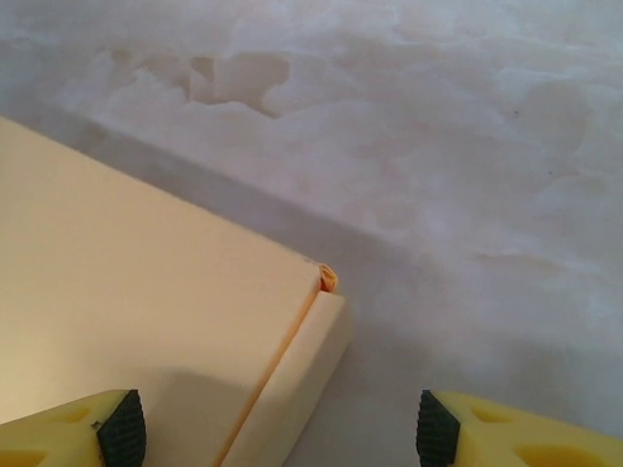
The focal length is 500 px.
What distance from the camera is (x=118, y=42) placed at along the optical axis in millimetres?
197

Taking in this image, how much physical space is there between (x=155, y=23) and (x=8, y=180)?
0.106 m

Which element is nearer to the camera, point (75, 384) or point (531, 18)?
point (75, 384)

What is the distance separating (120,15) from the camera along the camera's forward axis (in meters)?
0.204

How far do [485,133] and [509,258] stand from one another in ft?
0.136

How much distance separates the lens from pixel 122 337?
0.103m

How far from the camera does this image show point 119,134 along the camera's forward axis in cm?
17.8

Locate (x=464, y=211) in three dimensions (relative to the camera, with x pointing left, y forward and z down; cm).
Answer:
(-4.4, 14.8, -0.6)

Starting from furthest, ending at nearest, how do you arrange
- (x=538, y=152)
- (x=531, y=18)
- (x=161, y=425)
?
1. (x=531, y=18)
2. (x=538, y=152)
3. (x=161, y=425)

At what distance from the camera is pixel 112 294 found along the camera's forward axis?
0.351 feet

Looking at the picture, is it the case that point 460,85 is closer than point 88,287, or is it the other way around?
point 88,287

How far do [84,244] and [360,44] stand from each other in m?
0.119

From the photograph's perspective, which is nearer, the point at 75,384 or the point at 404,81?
the point at 75,384

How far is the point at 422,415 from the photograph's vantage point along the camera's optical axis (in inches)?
3.69

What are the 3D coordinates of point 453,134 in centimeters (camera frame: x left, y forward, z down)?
(-4.4, 15.9, -3.1)

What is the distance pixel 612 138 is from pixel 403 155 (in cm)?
6.0

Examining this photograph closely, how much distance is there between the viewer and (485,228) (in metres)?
0.145

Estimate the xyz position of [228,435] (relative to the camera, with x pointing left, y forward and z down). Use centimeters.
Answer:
(1.6, 9.4, 3.8)

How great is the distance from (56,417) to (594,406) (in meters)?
0.119

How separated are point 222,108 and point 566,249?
0.389 feet

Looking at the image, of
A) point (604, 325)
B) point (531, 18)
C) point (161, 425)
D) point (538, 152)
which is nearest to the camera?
point (161, 425)

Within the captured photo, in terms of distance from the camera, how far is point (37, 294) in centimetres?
10.9

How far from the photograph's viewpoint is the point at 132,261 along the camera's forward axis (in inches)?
4.31
